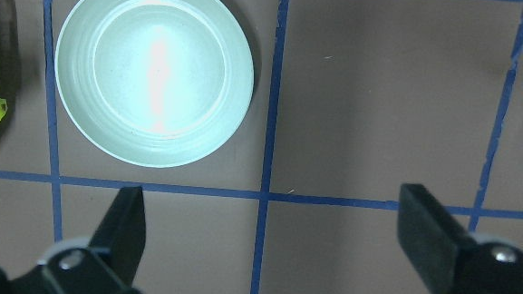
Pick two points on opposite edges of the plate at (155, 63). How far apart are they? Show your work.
Real span ≈ 19.3 cm
Edges: (55, 69), (252, 69)
Span in pixels = 252 − 55 = 197 px
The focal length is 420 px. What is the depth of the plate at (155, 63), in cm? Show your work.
Depth = focal length × real span / span in pixels = 420 × 19.3 / 197 = 41.1 cm
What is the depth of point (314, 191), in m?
0.471
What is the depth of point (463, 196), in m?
0.467
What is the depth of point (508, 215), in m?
0.471
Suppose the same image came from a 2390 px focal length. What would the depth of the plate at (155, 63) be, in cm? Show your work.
Depth = focal length × real span / span in pixels = 2390 × 19.3 / 197 = 234.1 cm
